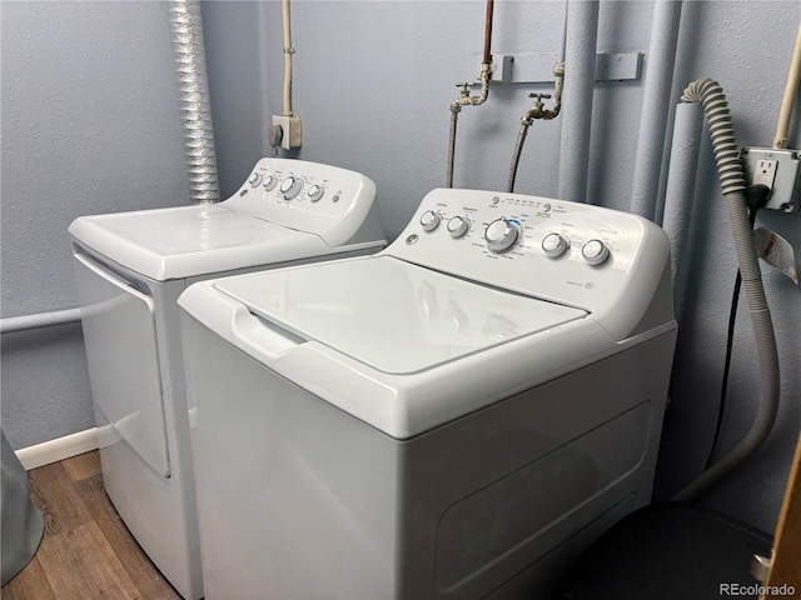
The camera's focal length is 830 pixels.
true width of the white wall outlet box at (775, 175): 0.3 feet.
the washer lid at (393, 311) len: 2.1 feet.
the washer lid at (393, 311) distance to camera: 4.8 feet.
